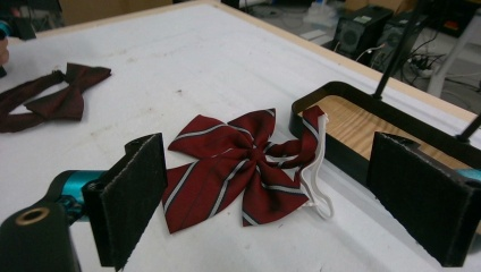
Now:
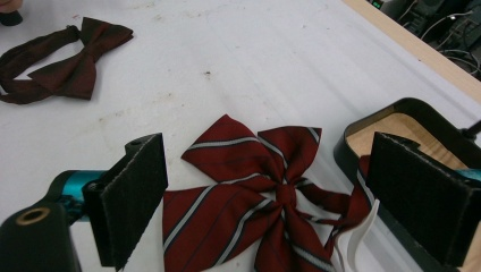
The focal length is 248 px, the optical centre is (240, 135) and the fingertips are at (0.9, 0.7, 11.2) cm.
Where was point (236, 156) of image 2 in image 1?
[213, 139]
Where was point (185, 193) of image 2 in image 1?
[175, 170]
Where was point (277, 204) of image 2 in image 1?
[251, 162]
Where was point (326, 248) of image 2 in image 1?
[294, 181]
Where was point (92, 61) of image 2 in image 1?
[79, 92]
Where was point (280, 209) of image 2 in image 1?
[255, 165]
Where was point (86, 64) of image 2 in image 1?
[75, 94]
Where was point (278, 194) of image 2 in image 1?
[251, 156]
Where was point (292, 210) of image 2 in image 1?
[264, 163]
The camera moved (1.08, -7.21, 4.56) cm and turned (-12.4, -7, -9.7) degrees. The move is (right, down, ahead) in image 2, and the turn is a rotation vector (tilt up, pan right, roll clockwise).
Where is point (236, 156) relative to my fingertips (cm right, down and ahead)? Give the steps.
Same point in image 1: (213, 139)
Lens distortion: small
Without the rotation = (213, 139) rotated by (12.4, 7, 9.7) degrees = (247, 83)
Parallax in y = 83 − 156 = -73 px
Pixels from centre = 83 − 135 = -52 px
Depth = (focal length × move down − pixels from centre × move ahead) ÷ parallax = (248 × (-7.21) − (-52) × 4.56) ÷ (-73) = (-1788.08 − (-237.12)) ÷ (-73) = -1550.96 ÷ (-73) = 21.2 cm
Right of the camera = (x − centre x) × depth ÷ focal length = (236 − 240) × 21.2 ÷ 248 = -0.3 cm
Down from the camera = (y − centre y) × depth ÷ focal length = (156 − 135) × 21.2 ÷ 248 = 1.8 cm
From the fingertips = (right, down, depth) − fingertips = (-0.3, 1.8, 21.2) − (0.9, 0.7, 11.2) = (-1.2, 1.1, 10.0) cm
Would closing now pinch that exact spot? no
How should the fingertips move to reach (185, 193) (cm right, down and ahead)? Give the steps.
Same point in image 1: (175, 170)
Lens distortion: small
Without the rotation = (175, 170) rotated by (12.4, 7, 9.7) degrees = (206, 107)
Parallax in y = 107 − 193 = -86 px
Pixels from centre = 107 − 135 = -28 px
Depth = (focal length × move down − pixels from centre × move ahead) ÷ parallax = (248 × (-7.21) − (-28) × 4.56) ÷ (-86) = (-1788.08 − (-127.68)) ÷ (-86) = -1660.4 ÷ (-86) = 19.3 cm
Right of the camera = (x − centre x) × depth ÷ focal length = (185 − 240) × 19.3 ÷ 248 = -4.3 cm
Down from the camera = (y − centre y) × depth ÷ focal length = (193 − 135) × 19.3 ÷ 248 = 4.5 cm
From the fingertips = (right, down, depth) − fingertips = (-4.3, 4.5, 19.3) − (0.9, 0.7, 11.2) = (-5.2, 3.8, 8.1) cm
Would closing now pinch that exact spot? no
